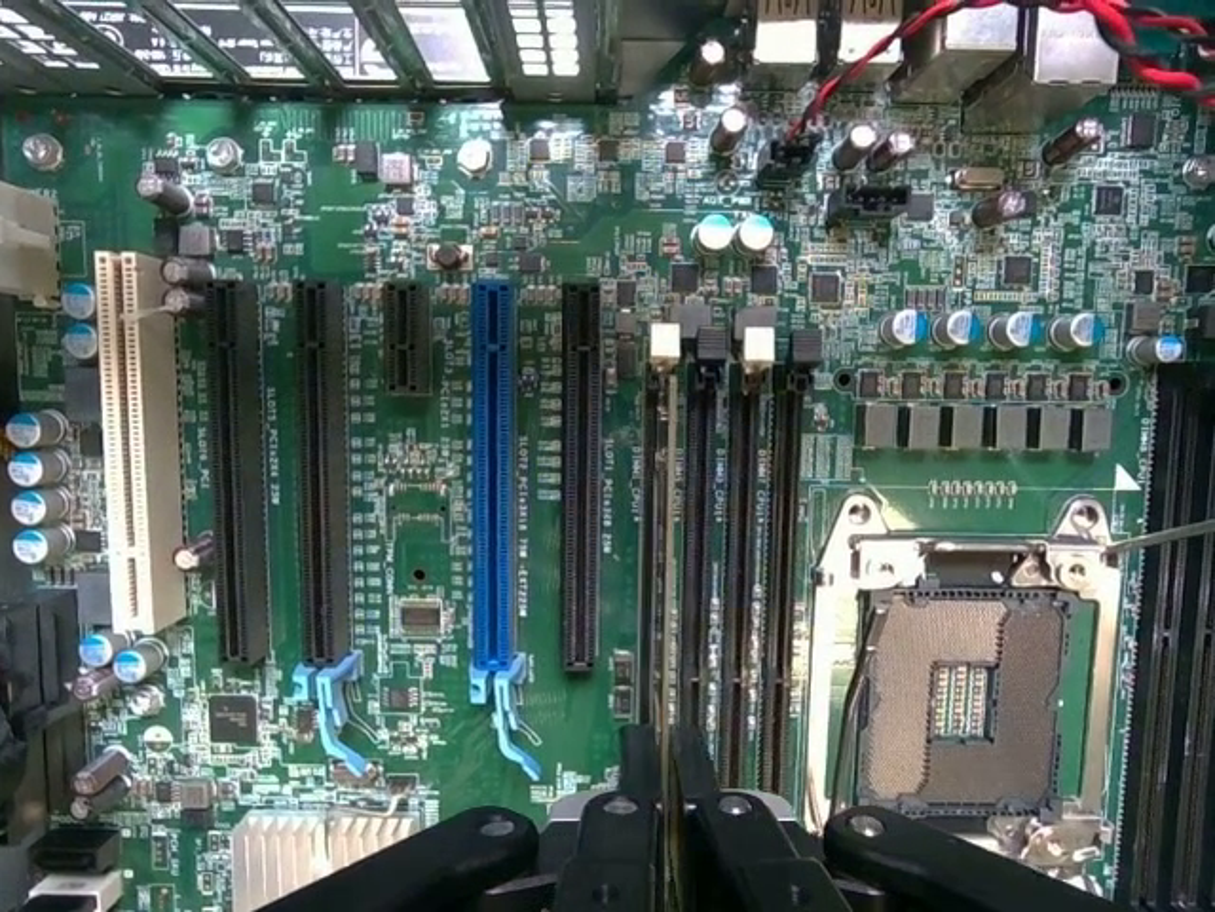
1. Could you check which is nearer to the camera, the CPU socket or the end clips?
the end clips
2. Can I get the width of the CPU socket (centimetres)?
4.9 cm
